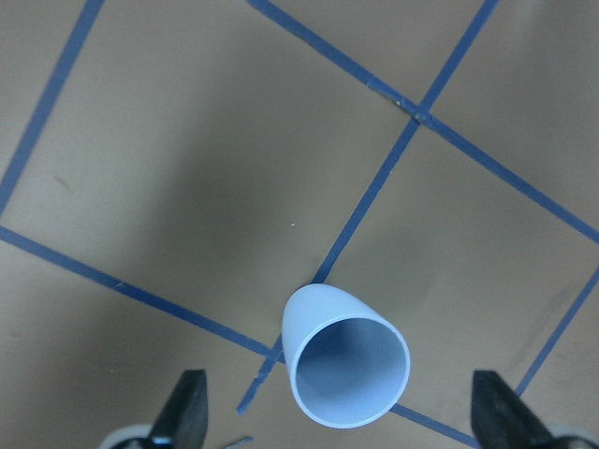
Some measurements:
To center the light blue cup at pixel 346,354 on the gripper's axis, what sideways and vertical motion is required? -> right 23 millimetres, down 70 millimetres
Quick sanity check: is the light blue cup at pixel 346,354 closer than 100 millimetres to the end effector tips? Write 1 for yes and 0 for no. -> 0
